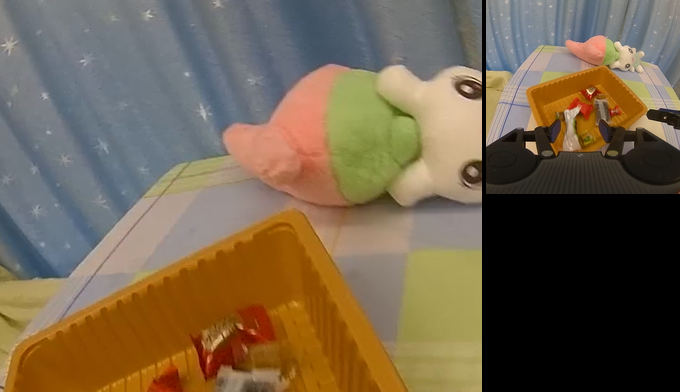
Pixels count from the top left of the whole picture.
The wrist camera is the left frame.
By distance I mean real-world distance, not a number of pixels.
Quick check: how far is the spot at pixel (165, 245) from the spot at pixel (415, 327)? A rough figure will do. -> 33 cm
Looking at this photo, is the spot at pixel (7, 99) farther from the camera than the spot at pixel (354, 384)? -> yes
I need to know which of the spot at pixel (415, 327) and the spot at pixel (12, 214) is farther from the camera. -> the spot at pixel (12, 214)
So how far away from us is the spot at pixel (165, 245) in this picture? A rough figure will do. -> 56 cm
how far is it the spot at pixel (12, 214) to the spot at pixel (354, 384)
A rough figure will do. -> 110 cm
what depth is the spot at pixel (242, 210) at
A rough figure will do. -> 56 cm
